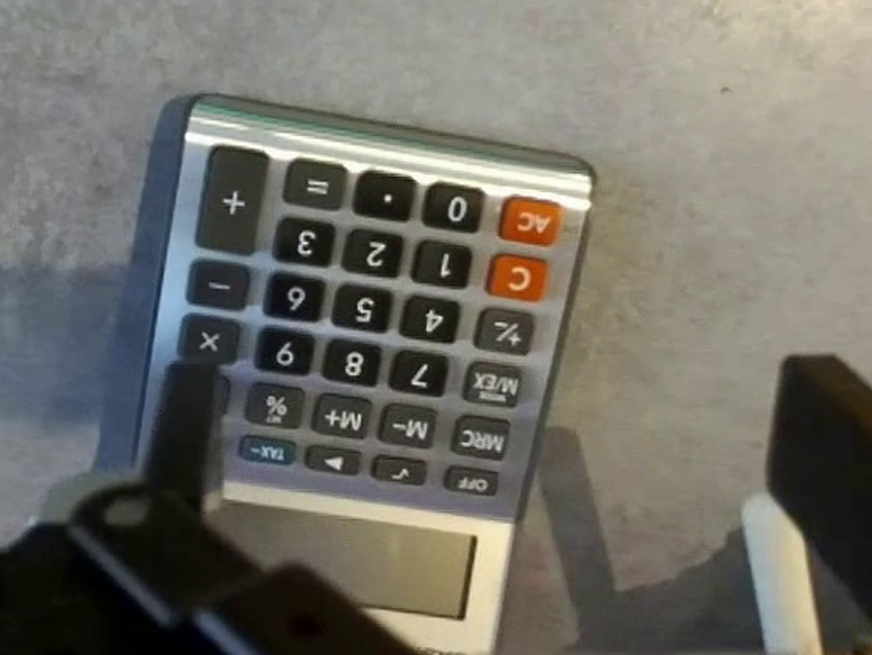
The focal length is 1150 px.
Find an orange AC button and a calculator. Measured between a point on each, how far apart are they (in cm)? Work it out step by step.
Orange AC button: at (530, 224), depth: about 28.0 cm
Calculator: at (357, 255), depth: about 28.0 cm
Gap across the image: about 4.3 cm
Depth gap = 28.0 - 28.0 = 0.0 cm
Distance = sqrt(gap across the image^2 + depth gap^2) = sqrt(4.3^2 + 0.0^2) = 4.3 cm
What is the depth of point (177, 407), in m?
0.143
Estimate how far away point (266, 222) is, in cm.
27.7
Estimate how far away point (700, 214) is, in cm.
29.4
